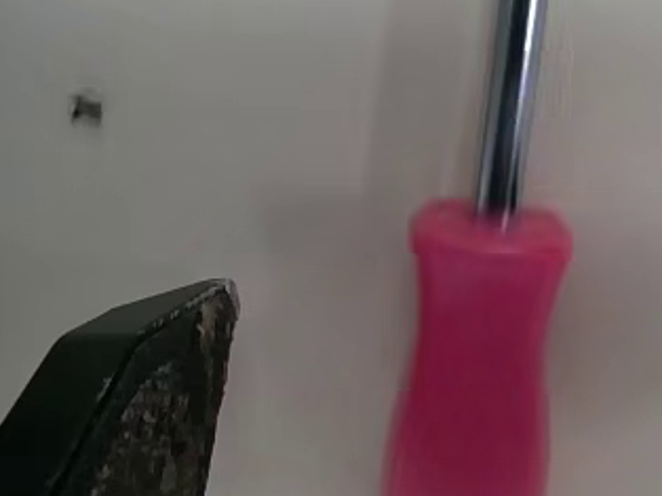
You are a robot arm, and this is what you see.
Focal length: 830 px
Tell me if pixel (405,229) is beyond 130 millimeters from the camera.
No.
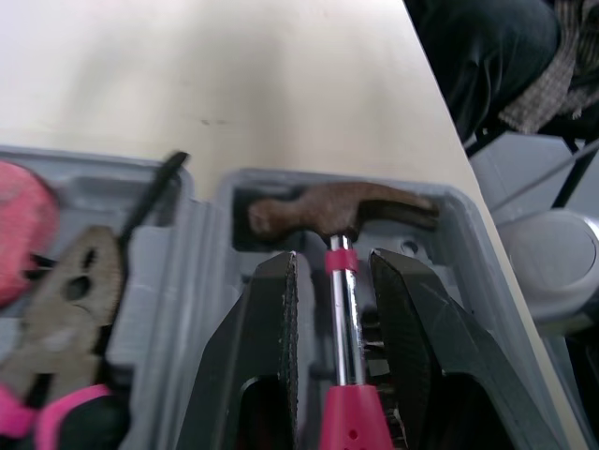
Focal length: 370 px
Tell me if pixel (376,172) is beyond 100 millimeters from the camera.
Yes.
